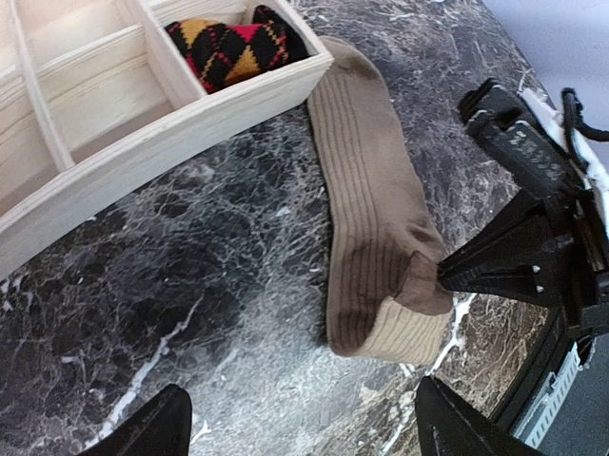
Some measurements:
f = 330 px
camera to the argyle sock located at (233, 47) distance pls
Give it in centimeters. Close to 15.7cm.
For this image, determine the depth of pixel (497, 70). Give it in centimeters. Maybe 33.0cm.
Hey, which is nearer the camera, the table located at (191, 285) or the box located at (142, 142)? That would be the box.
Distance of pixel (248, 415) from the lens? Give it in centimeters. It's 16.9cm away.
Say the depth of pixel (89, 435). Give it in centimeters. 13.5cm.
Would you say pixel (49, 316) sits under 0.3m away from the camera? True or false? true
